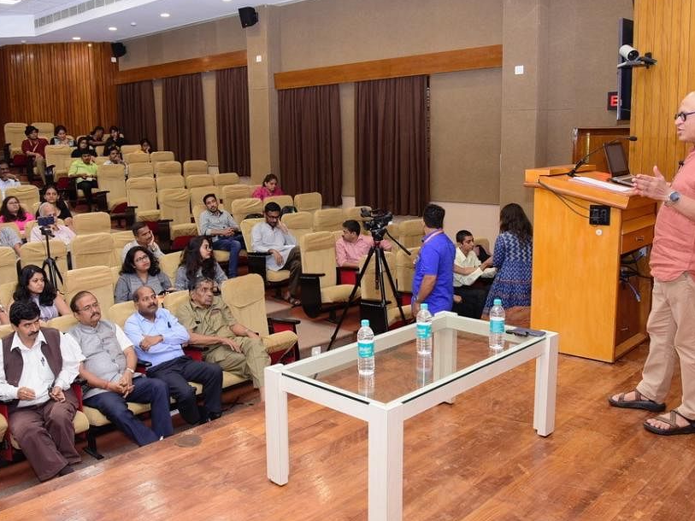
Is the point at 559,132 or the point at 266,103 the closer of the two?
the point at 559,132

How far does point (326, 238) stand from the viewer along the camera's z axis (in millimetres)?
6438

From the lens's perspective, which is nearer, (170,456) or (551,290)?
(170,456)

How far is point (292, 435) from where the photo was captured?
3.19 m

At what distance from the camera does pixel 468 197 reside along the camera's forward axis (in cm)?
877

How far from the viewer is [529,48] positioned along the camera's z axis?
25.0 feet

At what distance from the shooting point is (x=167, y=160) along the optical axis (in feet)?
36.8

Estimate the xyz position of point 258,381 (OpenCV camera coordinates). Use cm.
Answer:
(-58, 79, 450)

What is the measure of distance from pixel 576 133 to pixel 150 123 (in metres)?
9.37

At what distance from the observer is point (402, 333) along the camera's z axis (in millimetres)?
3169

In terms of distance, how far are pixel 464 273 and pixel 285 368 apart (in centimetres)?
342

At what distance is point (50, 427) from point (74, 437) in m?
0.21

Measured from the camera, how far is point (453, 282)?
569cm

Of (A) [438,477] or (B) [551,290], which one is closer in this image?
(A) [438,477]

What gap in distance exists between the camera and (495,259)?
5259mm

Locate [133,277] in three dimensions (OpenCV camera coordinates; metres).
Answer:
(-1.60, 0.13, 5.08)

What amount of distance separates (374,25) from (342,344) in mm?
5259

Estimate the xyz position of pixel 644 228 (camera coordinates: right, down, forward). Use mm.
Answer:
(1702, -188, 4104)

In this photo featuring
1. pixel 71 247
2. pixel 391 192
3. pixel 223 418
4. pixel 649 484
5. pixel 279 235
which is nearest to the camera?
pixel 649 484

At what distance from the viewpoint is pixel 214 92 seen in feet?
39.3

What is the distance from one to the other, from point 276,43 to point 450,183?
12.4 ft

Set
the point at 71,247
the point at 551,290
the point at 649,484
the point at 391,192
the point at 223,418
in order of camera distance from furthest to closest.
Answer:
the point at 391,192
the point at 71,247
the point at 551,290
the point at 223,418
the point at 649,484

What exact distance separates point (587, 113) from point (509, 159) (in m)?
0.94
